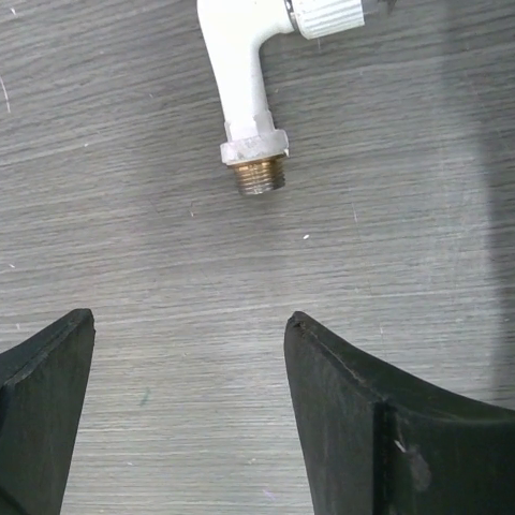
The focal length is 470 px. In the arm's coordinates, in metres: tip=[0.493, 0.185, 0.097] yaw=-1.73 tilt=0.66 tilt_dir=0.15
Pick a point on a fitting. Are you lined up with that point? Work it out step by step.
Fitting: pixel (239, 21)
Where the gripper would land, going straight down: (226, 262)
Offset right in the picture ≈ 0.008 m
Offset up in the picture ≈ 0.099 m
Picture right, in the arm's axes = (cos(yaw), sin(yaw)) = (cos(-1.73), sin(-1.73)) = (-0.159, -0.987)
Picture up, in the arm's axes = (-sin(yaw), cos(yaw)) = (0.987, -0.159)
Move = offset right × picture right + offset up × picture up = 0.008 × (-0.159, -0.987) + 0.099 × (0.987, -0.159) = (0.096, -0.024) m
Target = tip + move = (0.493, 0.185) + (0.096, -0.024) = (0.589, 0.161) m
Distance to move = √(0.096² + (-0.024)²) = 0.099 m
Lined up (within 0.02 m)? 0.099 ≥ 0.02, so no
